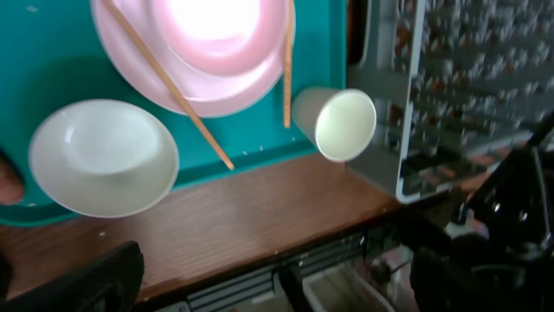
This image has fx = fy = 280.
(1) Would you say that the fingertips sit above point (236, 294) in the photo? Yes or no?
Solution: Yes.
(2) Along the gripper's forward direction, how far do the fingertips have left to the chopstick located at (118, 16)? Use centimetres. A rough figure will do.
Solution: Something like 20 cm.
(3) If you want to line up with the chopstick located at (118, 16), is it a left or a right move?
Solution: I'm going with left.
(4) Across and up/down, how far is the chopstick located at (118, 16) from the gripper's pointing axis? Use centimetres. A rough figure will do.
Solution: The alignment correction needed for the chopstick located at (118, 16) in the gripper frame is 14 cm to the left and 8 cm up.
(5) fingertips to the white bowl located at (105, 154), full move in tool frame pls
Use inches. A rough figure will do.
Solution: Move 7 in to the left, 2 in down and 7 in forward.
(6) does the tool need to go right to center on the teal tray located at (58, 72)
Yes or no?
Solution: no
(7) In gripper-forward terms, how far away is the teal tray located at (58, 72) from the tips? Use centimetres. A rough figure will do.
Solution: The teal tray located at (58, 72): 19 cm.
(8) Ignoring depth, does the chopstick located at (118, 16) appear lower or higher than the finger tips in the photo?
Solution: In the photo, the chopstick located at (118, 16) appears higher than the finger tips.
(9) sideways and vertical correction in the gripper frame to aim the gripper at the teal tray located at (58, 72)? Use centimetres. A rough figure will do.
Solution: To line the gripper up with the teal tray located at (58, 72) in its own frame, it should move 20 cm to the left and 3 cm up.
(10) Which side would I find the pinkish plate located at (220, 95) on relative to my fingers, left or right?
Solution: left
